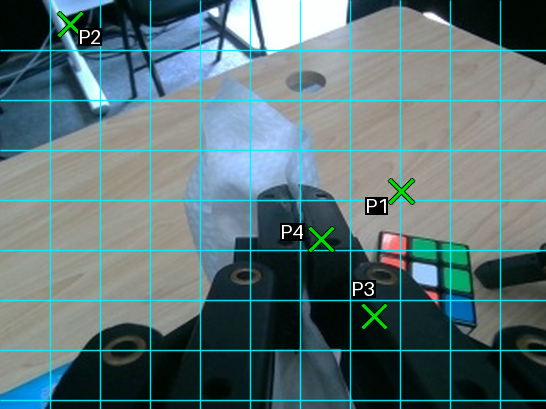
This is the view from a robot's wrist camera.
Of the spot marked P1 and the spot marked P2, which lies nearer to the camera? The spot marked P1.
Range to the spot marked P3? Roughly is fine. Approximately 6 centimeters.
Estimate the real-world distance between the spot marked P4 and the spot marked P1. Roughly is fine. Approximately 28 centimeters.
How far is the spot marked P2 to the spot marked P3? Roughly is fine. Approximately 213 centimeters.
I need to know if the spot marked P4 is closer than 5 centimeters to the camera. No.
